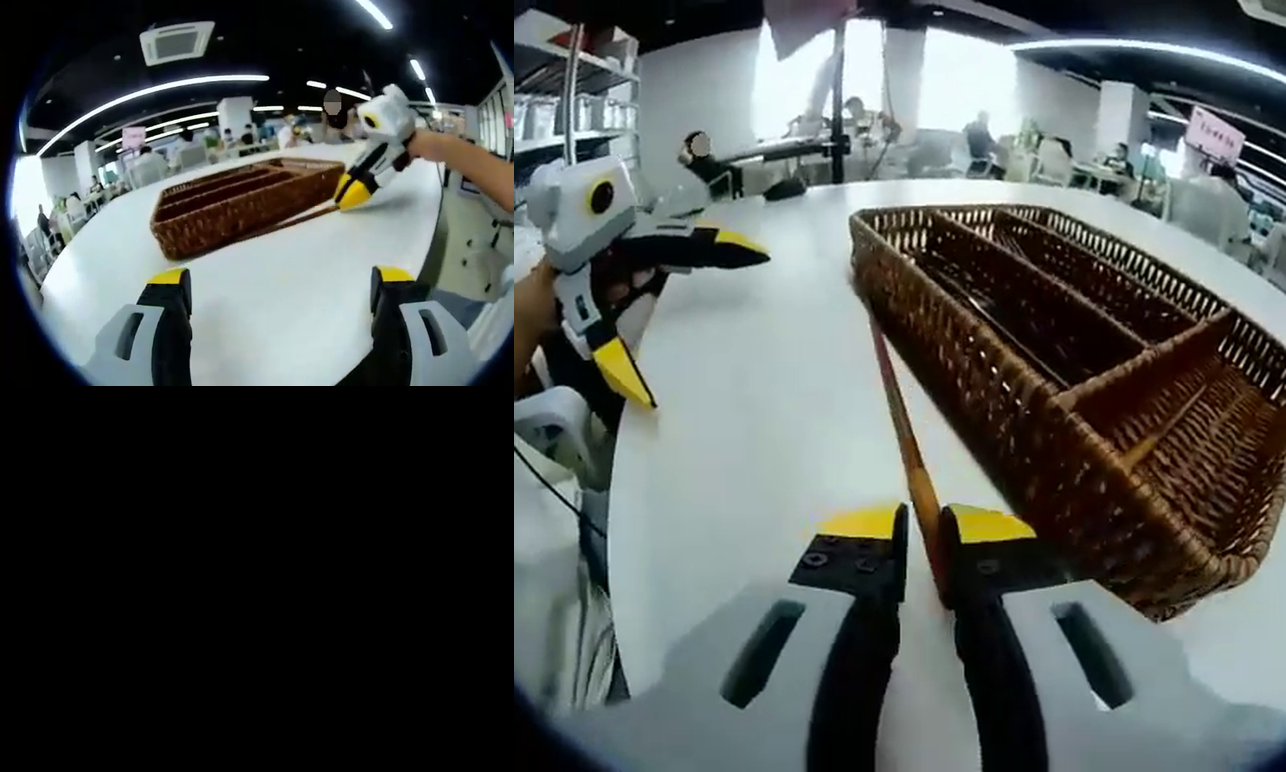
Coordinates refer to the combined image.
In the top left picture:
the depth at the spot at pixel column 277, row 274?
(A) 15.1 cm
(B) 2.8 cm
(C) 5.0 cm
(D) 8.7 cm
A

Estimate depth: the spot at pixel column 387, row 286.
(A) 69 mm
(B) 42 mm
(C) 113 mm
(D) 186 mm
A

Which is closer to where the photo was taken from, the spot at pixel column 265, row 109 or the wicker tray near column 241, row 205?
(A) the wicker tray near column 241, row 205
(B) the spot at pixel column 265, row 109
A

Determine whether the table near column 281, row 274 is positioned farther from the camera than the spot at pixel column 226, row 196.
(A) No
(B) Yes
A

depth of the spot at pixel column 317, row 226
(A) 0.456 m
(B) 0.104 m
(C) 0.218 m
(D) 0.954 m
C

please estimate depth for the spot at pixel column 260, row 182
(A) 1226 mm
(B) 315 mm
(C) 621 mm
B

